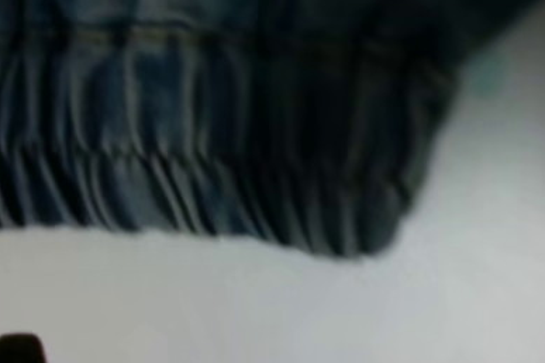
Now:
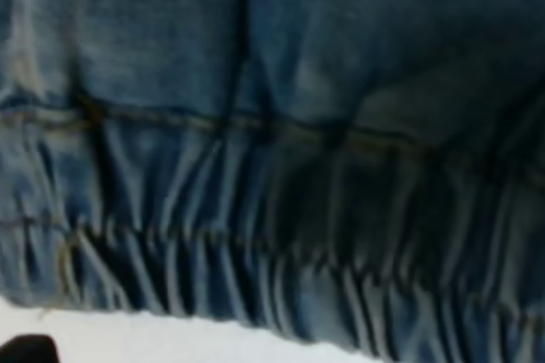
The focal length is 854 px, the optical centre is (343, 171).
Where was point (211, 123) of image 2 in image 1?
[5, 37]
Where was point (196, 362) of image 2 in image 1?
[48, 272]
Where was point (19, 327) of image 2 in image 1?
out of view
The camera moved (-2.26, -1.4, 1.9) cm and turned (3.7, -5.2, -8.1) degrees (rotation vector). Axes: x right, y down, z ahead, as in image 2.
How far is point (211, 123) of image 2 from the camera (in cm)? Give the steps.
Match in image 1: (5, 37)
Lens distortion: small
With the camera's turn undone = (5, 37) rotated by (-3.7, 5.2, 8.1) degrees = (112, 57)
Shift in x = 112 - 211 = -99 px
Pixels from centre = 112 - 343 = -231 px
Depth = (focal length · move right - pixels from centre · move ahead) / shift = (854 · (-2.26) - (-231) · 1.9) / (-99) = (-1930.04 - (-438.9)) / (-99) = -1491.14 / (-99) = 15.1 cm
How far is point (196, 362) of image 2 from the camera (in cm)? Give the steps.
Match in image 1: (48, 272)
Lens distortion: small
With the camera's turn undone = (48, 272) rotated by (-3.7, 5.2, 8.1) degrees = (115, 288)
Shift in x = 115 - 196 = -81 px
Pixels from centre = 115 - 343 = -228 px
Depth = (focal length · move right - pixels from centre · move ahead) / shift = (854 · (-2.26) - (-228) · 1.9) / (-81) = (-1930.04 - (-433.2)) / (-81) = -1496.84 / (-81) = 18.5 cm
